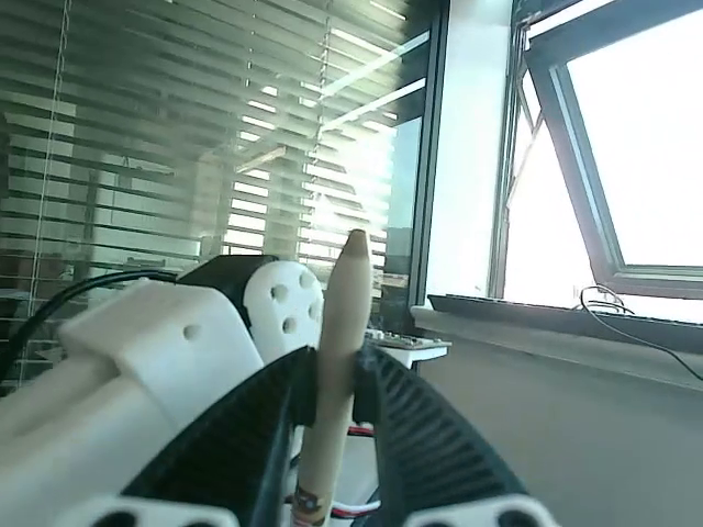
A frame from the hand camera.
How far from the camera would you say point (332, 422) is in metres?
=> 0.130 metres
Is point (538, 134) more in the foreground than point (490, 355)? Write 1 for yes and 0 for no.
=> 0
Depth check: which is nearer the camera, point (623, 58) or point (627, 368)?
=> point (627, 368)
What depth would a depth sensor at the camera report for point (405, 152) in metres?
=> 0.859 metres
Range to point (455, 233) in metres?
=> 0.880 metres
